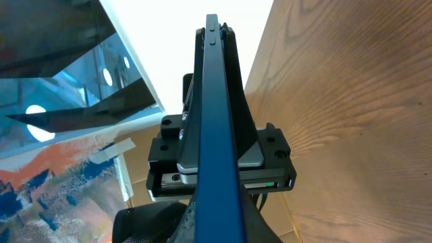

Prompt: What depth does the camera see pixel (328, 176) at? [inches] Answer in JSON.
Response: {"answer_in": 20.8}

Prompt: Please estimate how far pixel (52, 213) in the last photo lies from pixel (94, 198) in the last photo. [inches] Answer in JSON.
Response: {"answer_in": 6.1}

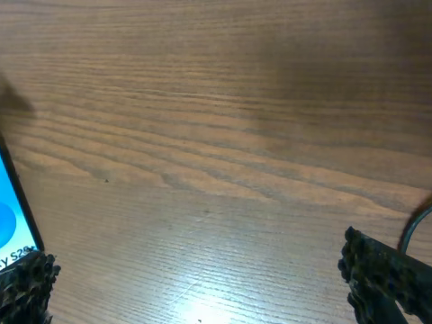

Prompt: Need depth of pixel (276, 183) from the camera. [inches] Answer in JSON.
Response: {"answer_in": 10.2}

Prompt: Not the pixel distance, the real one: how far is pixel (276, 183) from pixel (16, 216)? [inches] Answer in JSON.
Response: {"answer_in": 10.5}

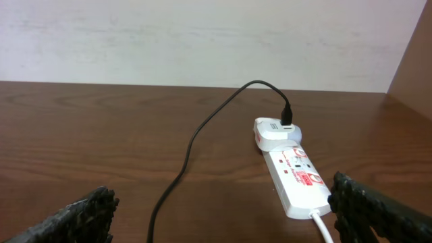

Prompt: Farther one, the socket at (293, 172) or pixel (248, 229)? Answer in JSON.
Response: {"answer": "socket at (293, 172)"}

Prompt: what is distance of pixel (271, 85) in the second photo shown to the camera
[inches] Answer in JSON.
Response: {"answer_in": 10.6}

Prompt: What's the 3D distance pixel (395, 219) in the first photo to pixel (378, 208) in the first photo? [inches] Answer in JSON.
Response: {"answer_in": 1.3}

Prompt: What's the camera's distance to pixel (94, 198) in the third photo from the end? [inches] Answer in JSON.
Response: {"answer_in": 34.8}

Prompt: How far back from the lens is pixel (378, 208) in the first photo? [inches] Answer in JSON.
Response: {"answer_in": 15.7}

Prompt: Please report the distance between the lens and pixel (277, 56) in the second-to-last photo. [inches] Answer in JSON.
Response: {"answer_in": 10.7}

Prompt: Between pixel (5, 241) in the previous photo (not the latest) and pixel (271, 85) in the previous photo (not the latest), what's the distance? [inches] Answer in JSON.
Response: {"answer_in": 11.9}

